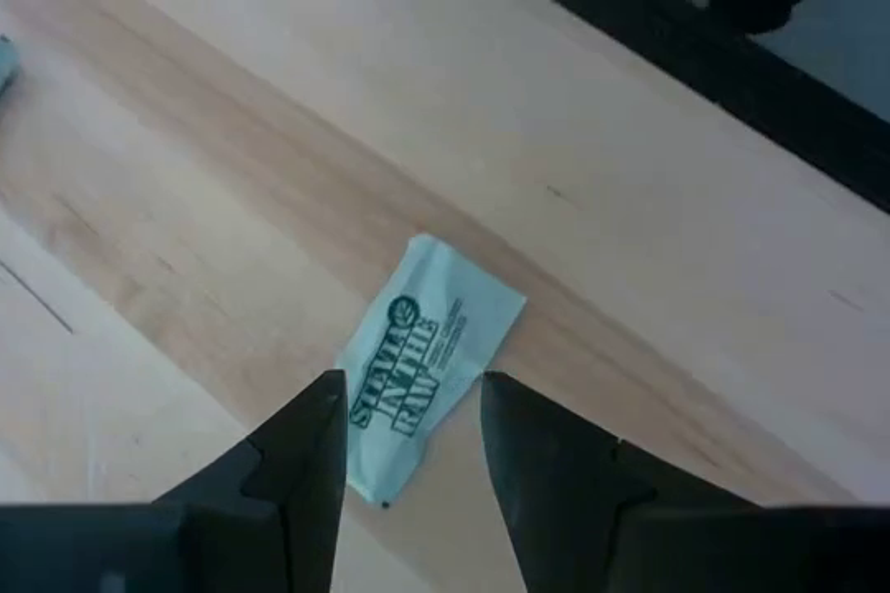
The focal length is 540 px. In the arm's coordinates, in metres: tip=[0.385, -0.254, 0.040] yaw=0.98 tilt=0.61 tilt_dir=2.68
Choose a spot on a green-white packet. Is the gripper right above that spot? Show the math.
Green-white packet: pixel (445, 310)
Going straight down, the gripper lands at: (417, 401)
Error right in the image ≈ 0.007 m
Error up in the image ≈ 0.022 m
Image right, in the arm's axes = (cos(yaw), sin(yaw)) = (cos(0.98), sin(0.98)) = (0.557, 0.830)
Image up, in the arm's axes = (-sin(yaw), cos(yaw)) = (-0.830, 0.557)
Move = error right * image right + error up * image up = 0.007 * (0.557, 0.830) + 0.022 * (-0.830, 0.557) = (-0.014, 0.018) m
Goal = tip + move = (0.385, -0.254) + (-0.014, 0.018) = (0.371, -0.236) m
Length of the move = sqrt((-0.014)^2 + 0.018^2) = 0.023 m
Lined up (within 0.02 m)? 0.023 >= 0.02, so no
